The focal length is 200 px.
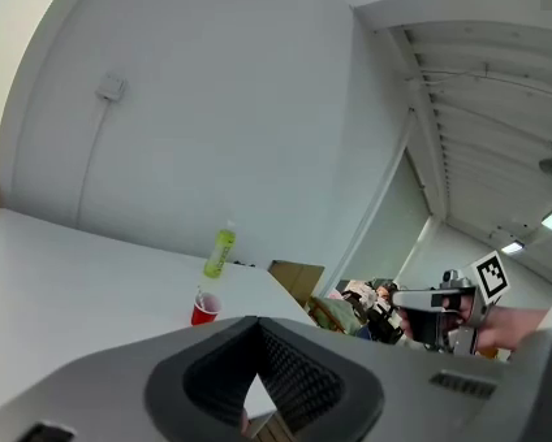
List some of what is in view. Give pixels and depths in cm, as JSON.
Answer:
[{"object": "cup", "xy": [205, 310], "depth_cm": 44.0}]

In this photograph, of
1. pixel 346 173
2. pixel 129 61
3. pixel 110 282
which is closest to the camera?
pixel 110 282

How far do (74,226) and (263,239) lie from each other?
899 millimetres

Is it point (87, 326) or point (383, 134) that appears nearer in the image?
point (87, 326)

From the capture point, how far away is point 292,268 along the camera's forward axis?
4.479 feet

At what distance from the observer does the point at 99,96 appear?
431 millimetres

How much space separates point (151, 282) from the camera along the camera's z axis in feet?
1.570

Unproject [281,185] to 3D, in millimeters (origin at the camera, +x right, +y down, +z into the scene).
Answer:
(32, -190, 1033)

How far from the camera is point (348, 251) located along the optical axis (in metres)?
1.817

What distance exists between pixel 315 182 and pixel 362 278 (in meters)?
2.560

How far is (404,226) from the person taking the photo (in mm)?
3442

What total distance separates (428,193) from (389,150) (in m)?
2.822

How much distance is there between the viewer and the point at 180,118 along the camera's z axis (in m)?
0.626

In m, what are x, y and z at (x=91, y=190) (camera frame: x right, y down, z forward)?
(-0.647, -0.115, 0.523)

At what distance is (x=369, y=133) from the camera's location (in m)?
1.337

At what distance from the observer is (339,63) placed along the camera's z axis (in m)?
0.932

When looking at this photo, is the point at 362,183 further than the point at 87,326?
Yes

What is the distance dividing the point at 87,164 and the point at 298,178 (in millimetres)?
973
